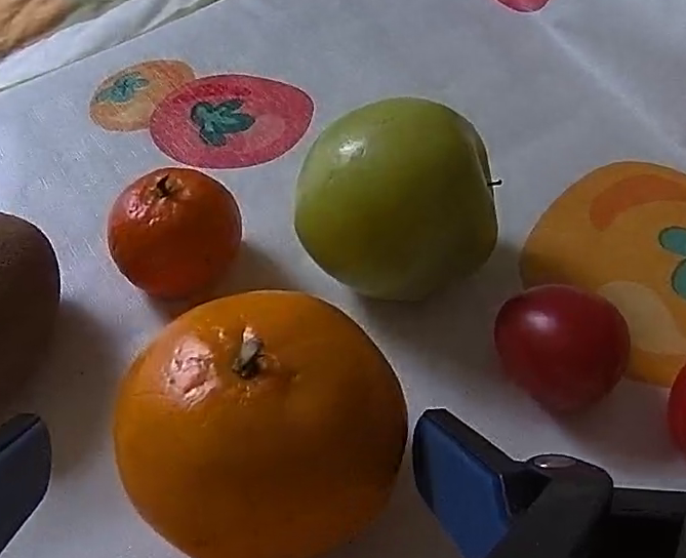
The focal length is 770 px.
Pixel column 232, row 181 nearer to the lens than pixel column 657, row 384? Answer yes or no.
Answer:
No
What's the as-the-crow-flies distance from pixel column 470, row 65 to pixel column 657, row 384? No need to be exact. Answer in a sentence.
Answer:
A straight line from pixel column 470, row 65 to pixel column 657, row 384 would be 0.15 metres long.
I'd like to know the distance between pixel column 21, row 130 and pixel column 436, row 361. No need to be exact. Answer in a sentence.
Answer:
The 3D distance between pixel column 21, row 130 and pixel column 436, row 361 comes to 0.19 metres.
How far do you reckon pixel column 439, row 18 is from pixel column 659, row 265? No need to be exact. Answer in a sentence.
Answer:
In the real scene, pixel column 439, row 18 and pixel column 659, row 265 are separated by 0.15 metres, point to point.
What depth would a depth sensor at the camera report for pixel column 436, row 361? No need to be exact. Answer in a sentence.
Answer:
Relative to the camera, pixel column 436, row 361 sits at a depth of 0.20 metres.
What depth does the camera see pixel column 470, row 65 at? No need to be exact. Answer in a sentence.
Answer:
The z-distance from the camera to pixel column 470, row 65 is 0.29 metres.
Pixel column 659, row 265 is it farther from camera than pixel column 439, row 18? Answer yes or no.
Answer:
No
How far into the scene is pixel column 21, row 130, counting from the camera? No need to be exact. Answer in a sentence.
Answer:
Relative to the camera, pixel column 21, row 130 sits at a depth of 0.28 metres.
